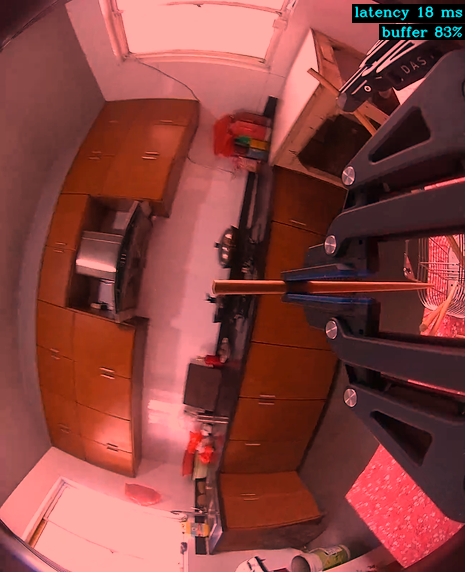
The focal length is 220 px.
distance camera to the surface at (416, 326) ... 0.82 m.
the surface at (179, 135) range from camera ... 1.48 m.
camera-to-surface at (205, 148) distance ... 1.88 m.
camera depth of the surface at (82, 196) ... 1.38 m.
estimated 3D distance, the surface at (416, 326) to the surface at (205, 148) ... 2.25 m.
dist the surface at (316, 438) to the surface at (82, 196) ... 2.71 m.
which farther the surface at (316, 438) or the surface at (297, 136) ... The surface at (316, 438).
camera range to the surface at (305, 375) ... 1.36 m.
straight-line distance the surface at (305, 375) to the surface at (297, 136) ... 1.48 m.
